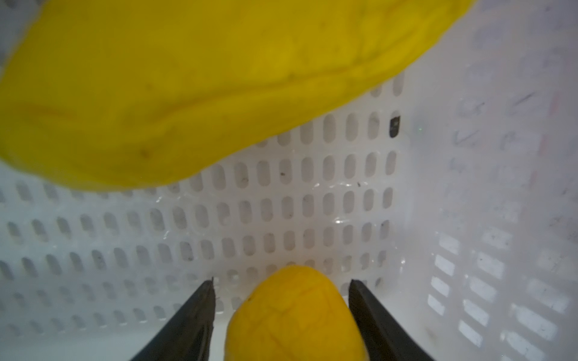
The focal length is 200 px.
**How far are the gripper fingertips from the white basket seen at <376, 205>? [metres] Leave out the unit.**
0.062

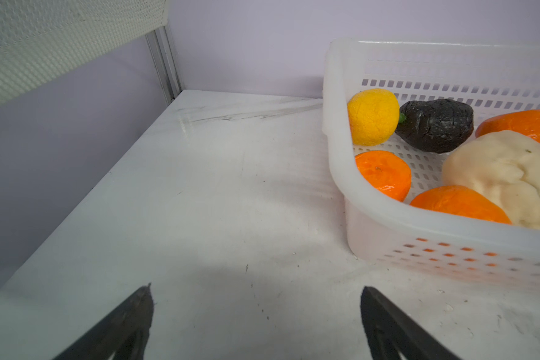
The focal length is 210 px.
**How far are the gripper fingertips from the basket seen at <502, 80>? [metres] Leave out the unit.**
0.328

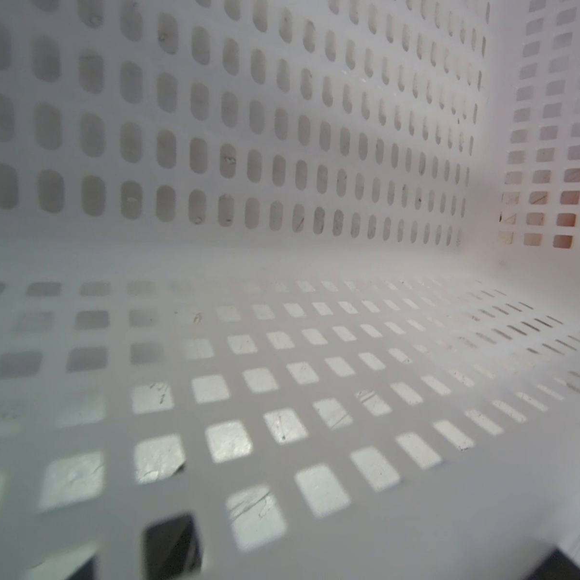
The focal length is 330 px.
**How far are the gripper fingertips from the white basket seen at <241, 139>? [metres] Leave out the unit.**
0.106

